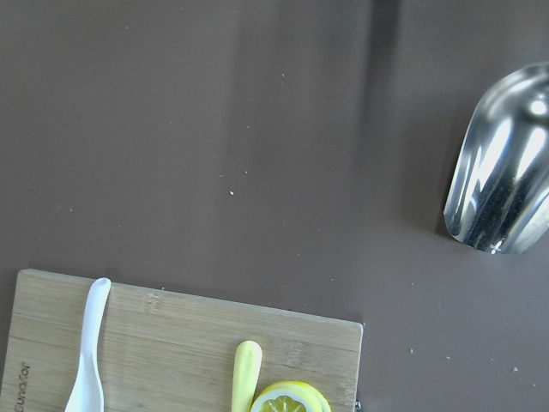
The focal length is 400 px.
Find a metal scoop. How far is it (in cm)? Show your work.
Pixel: (496, 209)
Edge pixels: (496, 83), (496, 252)
Apparent size = 252 - 83 = 169 px
Real size ≈ 13.1 cm
Distance from the camera = focal length × real size / apparent size = 400 × 13.1 / 169 = 31.0 cm
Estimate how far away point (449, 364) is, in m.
0.327
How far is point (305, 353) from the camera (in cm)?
33.1
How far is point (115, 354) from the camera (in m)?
0.360
